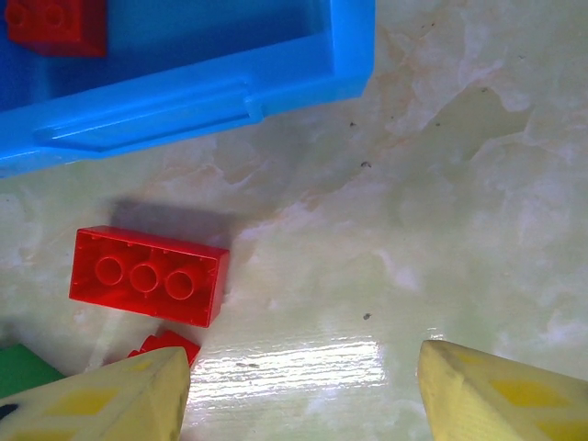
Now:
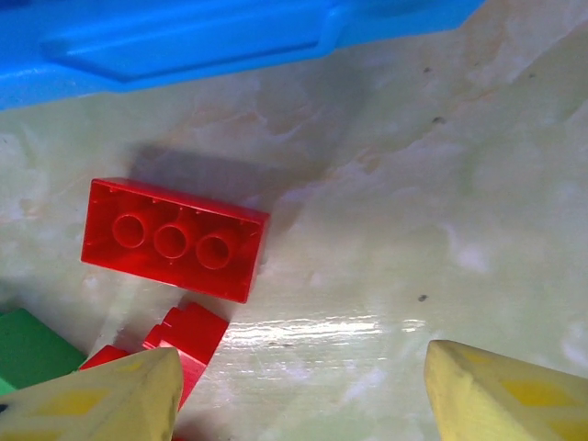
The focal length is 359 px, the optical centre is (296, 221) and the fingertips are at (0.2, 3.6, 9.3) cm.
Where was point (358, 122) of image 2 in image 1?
[299, 169]
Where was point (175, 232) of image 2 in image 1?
[147, 270]
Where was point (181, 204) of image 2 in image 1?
[151, 246]
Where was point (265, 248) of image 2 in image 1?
[227, 280]
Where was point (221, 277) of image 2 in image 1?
[187, 305]
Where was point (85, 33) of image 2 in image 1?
[68, 122]
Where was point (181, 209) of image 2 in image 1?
[152, 250]
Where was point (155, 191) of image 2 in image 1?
[129, 236]
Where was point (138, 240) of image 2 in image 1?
[116, 278]
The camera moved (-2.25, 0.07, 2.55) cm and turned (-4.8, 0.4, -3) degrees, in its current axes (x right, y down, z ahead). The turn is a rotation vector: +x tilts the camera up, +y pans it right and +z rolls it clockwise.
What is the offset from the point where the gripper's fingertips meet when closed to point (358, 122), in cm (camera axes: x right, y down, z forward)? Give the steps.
In image 1: (299, 169)
Lens distortion: small
Corrected for the turn = (299, 169) rotated by (4.8, -0.4, 3) degrees = (300, 138)
Parallax in x = 300 - 358 = -58 px
Pixels from centre = 300 - 296 = 4 px
Depth = (focal length × move right - pixels from centre × move ahead) / parallax = (359 × (-2.25) - 4 × 2.55) / (-58) = (-807.75 - 10.2) / (-58) = -817.95 / (-58) = 14.1 cm
Right of the camera = (x - centre x) × depth / focal length = (358 - 296) × 14.1 / 359 = 2.4 cm
Down from the camera = (y - centre y) × depth / focal length = (122 - 221) × 14.1 / 359 = -3.9 cm
From the fingertips = (right, down, depth) - fingertips = (2.4, -3.9, 14.1) - (0.2, 3.6, 9.3) = (2.2, -7.5, 4.8) cm
Between the fingers? no
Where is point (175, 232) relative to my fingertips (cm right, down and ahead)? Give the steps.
In image 1: (147, 270)
Lens distortion: small
Corrected for the turn = (147, 270) rotated by (4.8, -0.4, 3) degrees = (144, 232)
Parallax in x = 144 - 175 = -31 px
Pixels from centre = 144 - 296 = -152 px
Depth = (focal length × move right - pixels from centre × move ahead) / parallax = (359 × (-2.25) - (-152) × 2.55) / (-31) = (-807.75 - (-387.6)) / (-31) = -420.15 / (-31) = 13.6 cm
Right of the camera = (x - centre x) × depth / focal length = (175 - 296) × 13.6 / 359 = -4.6 cm
Down from the camera = (y - centre y) × depth / focal length = (232 - 221) × 13.6 / 359 = 0.4 cm
From the fingertips = (right, down, depth) - fingertips = (-4.6, 0.4, 13.6) - (0.2, 3.6, 9.3) = (-4.8, -3.2, 4.3) cm
Between the fingers? no
